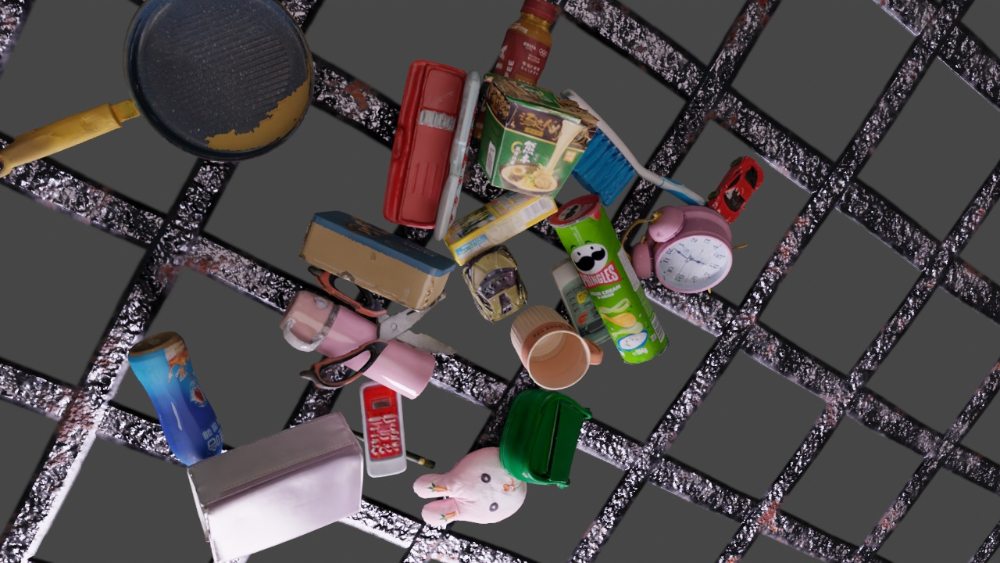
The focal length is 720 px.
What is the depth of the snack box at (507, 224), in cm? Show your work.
Opposite edges: (452, 254), (551, 197)
Actual size parallel to the image plane ≈ 14.4 cm
Apparent size = √((551 − 452)² + (254 − 197)²) = 114 px
Distance = focal length × actual size ÷ apparent size = 720 × 14.4 ÷ 114 = 90.9 cm
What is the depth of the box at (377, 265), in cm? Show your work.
Opposite edges: (307, 230), (444, 289)
Actual size parallel to the image plane ≈ 17.8 cm
Apparent size = √((444 − 307)² + (289 − 230)²) = 149 px
Distance = focal length × actual size ÷ apparent size = 720 × 17.8 ÷ 149 = 86.0 cm
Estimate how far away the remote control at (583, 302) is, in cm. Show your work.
Opposite edges: (559, 262), (600, 345)
Actual size parallel to the image plane ≈ 12.8 cm
Apparent size = √((600 − 559)² + (345 − 262)²) = 93 px
Distance = focal length × actual size ÷ apparent size = 720 × 12.8 ÷ 93 = 99.1 cm
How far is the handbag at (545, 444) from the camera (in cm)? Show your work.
Opposite edges: (557, 391), (527, 482)
Actual size parallel to the image plane ≈ 13.6 cm
Apparent size = √((557 − 527)² + (482 − 391)²) = 96 px
Distance = focal length × actual size ÷ apparent size = 720 × 13.6 ÷ 96 = 102.0 cm
